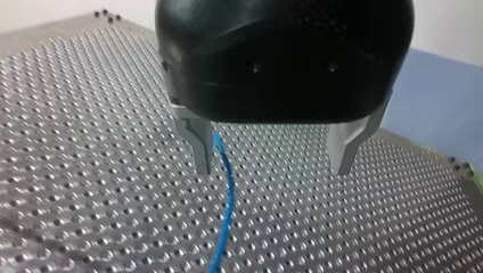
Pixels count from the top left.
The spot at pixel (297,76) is 0.226 m above the table.
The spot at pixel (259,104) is 0.216 m above the table.
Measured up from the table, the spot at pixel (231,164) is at 0.000 m.
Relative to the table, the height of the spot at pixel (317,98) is 0.222 m.
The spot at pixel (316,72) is 0.229 m above the table.
